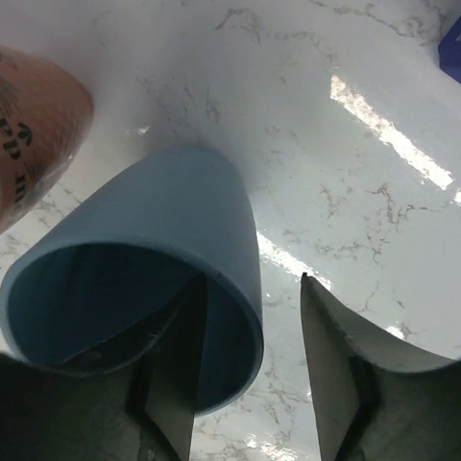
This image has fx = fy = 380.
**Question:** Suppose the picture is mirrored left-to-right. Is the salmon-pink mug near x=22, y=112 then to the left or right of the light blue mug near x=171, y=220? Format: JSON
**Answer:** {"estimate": "right"}

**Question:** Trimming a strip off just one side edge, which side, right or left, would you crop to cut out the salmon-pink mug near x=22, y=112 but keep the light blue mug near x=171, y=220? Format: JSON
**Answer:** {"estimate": "left"}

